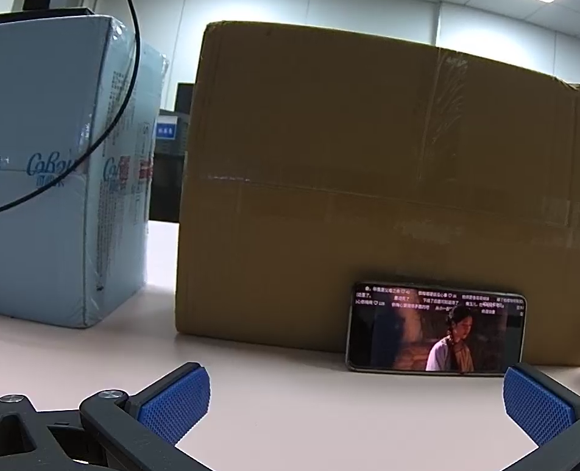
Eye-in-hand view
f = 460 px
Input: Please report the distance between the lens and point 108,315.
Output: around 43.2 centimetres
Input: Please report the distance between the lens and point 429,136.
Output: around 37.0 centimetres
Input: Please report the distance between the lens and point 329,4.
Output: around 399.7 centimetres
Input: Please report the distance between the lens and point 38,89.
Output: around 35.3 centimetres
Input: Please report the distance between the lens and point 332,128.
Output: around 37.4 centimetres
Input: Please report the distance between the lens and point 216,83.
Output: around 37.6 centimetres
